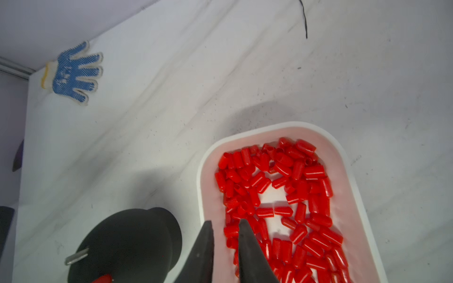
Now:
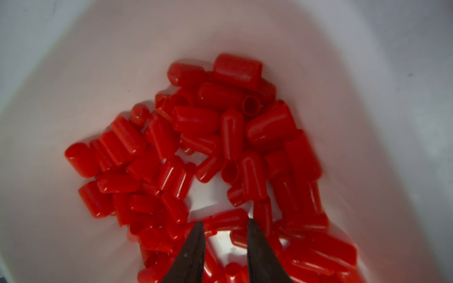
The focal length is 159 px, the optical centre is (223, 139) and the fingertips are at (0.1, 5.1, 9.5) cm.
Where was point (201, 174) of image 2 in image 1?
[276, 184]
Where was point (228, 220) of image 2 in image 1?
[282, 210]
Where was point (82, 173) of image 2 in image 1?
[220, 166]
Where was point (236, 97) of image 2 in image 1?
[302, 156]
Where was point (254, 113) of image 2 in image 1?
[309, 164]
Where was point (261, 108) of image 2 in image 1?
[311, 163]
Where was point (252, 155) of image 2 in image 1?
[304, 181]
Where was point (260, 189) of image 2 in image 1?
[303, 198]
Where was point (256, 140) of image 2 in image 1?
[307, 176]
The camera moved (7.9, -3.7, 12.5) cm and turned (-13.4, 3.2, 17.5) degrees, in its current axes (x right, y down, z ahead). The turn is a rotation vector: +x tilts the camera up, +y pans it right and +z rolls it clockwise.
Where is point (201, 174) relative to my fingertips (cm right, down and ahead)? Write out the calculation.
Match in image 1: (276, 184)
Lens distortion: small
Without the rotation = (276, 184) rotated by (13.4, -3.2, -17.5) degrees = (270, 130)
Disparity in x = 270 - 201 = 69 px
Pixels from centre = 270 - 223 = 47 px
Depth = (focal length * move right - pixels from centre * move ahead) / disparity = (159 * 7.9 - 47 * 12.5) / 69 = (1256.1 - 587.5) / 69 = 668.6 / 69 = 9.7 cm
Right of the camera: about -1.3 cm
Down from the camera: about 2.0 cm
From the fingertips = (right, down, depth) - fingertips = (-1.3, 2.0, 9.7) - (0.1, 5.1, 9.5) = (-1.4, -3.1, 0.2) cm
Between the fingers? no
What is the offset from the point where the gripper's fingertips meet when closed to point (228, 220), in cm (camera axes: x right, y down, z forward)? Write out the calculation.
Match in image 1: (282, 210)
Lens distortion: small
Without the rotation = (282, 210) rotated by (13.4, -3.2, -17.5) degrees = (281, 151)
Disparity in y = 151 - 220 = -69 px
Pixels from centre = 151 - 139 = 12 px
Depth = (focal length * move down - pixels from centre * move ahead) / disparity = (159 * (-3.7) - 12 * 12.5) / (-69) = (-588.3 - 150) / (-69) = -738.3 / (-69) = 10.7 cm
Right of the camera: about 0.3 cm
Down from the camera: about 5.1 cm
From the fingertips = (right, down, depth) - fingertips = (0.3, 5.1, 10.7) - (0.1, 5.1, 9.5) = (0.2, 0.0, 1.2) cm
Between the fingers? maybe
